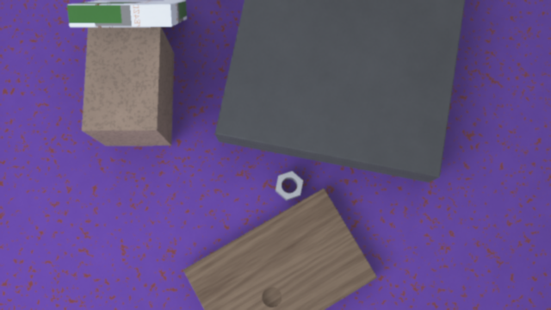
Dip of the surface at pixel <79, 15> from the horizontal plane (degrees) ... 29
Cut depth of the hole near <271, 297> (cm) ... 0.3
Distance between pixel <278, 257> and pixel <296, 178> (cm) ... 6.1
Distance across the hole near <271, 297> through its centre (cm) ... 1.5
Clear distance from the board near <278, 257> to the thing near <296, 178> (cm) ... 0.5
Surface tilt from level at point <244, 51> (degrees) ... 0
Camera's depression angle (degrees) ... 80
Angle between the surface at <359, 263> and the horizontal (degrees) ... 0
